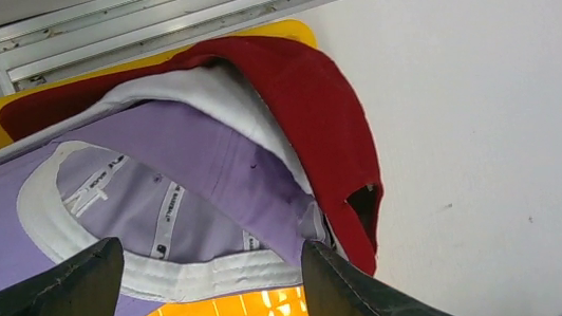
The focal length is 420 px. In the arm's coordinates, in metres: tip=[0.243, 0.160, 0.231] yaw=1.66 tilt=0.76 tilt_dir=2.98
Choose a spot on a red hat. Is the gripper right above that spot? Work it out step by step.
Red hat: at (314, 104)
Going straight down, the gripper lands at: (169, 190)
Error right in the picture ≈ 0.066 m
Error up in the picture ≈ 0.056 m
Picture right, in the arm's axes = (cos(yaw), sin(yaw)) = (cos(1.66), sin(1.66)) = (-0.089, 0.996)
Picture up, in the arm's axes = (-sin(yaw), cos(yaw)) = (-0.996, -0.089)
Move = error right × picture right + error up × picture up = 0.066 × (-0.089, 0.996) + 0.056 × (-0.996, -0.089) = (-0.062, 0.061) m
Goal = tip + move = (0.243, 0.160) + (-0.062, 0.061) = (0.181, 0.221) m
Distance to move = √((-0.062)² + 0.061²) = 0.087 m
Lined up (within 0.02 m)? 0.087 ≥ 0.02, so no
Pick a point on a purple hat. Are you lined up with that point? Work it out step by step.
Purple hat: at (202, 215)
Going straight down, the gripper lands at: (169, 190)
Error right in the picture ≈ 0.025 m
Error up in the picture ≈ -0.020 m
Picture right, in the arm's axes = (cos(yaw), sin(yaw)) = (cos(1.66), sin(1.66)) = (-0.089, 0.996)
Picture up, in the arm's axes = (-sin(yaw), cos(yaw)) = (-0.996, -0.089)
Move = error right × picture right + error up × picture up = 0.025 × (-0.089, 0.996) + (-0.020) × (-0.996, -0.089) = (0.018, 0.027) m
Goal = tip + move = (0.243, 0.160) + (0.018, 0.027) = (0.261, 0.187) m
Distance to move = √(0.018² + 0.027²) = 0.032 m
Lined up (within 0.02 m)? 0.032 ≥ 0.02, so no
